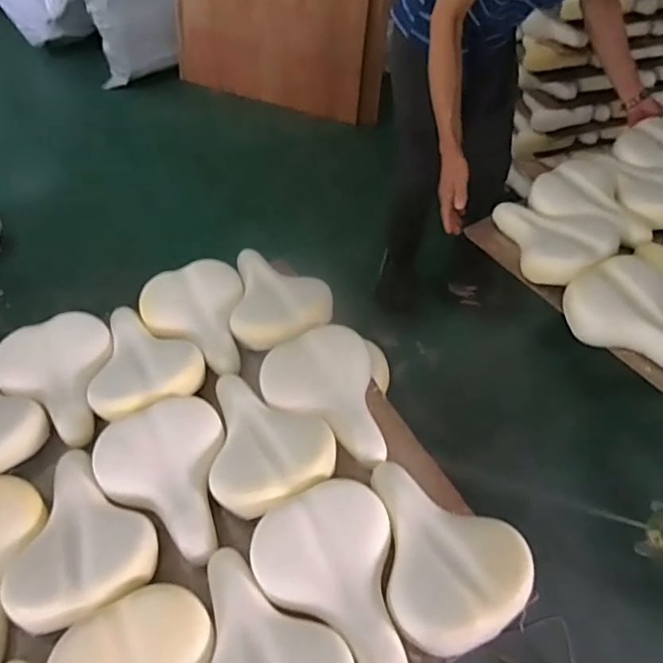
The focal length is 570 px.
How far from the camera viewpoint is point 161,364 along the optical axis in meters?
0.942

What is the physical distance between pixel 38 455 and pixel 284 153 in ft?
7.391

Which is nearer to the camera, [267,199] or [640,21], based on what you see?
[640,21]

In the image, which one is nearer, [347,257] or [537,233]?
[537,233]

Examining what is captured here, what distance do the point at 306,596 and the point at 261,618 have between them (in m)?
0.058

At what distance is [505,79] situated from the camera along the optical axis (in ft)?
4.566

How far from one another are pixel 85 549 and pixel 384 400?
486 millimetres

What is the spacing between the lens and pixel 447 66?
44.38 inches

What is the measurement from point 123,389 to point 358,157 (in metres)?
2.063

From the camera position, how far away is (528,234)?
1.102 meters

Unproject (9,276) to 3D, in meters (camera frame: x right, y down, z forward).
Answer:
(-1.173, -0.201, 2.064)

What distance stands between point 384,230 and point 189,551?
1.401 meters

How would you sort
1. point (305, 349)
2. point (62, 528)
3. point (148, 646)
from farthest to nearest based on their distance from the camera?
1. point (305, 349)
2. point (62, 528)
3. point (148, 646)

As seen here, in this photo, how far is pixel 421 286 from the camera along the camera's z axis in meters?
1.853

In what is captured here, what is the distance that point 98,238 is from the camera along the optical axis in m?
2.388

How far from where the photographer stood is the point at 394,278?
1.885 m

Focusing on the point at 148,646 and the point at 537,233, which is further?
the point at 537,233

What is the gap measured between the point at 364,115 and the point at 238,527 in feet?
7.145

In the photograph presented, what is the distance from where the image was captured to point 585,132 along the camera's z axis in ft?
5.807

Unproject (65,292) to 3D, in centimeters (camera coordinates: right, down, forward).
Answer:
(-99.4, -14.4, 211.6)

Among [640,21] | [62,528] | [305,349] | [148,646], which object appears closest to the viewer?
[148,646]

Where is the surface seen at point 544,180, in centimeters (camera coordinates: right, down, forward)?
(45.0, -31.9, 119.8)

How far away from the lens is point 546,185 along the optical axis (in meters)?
1.182
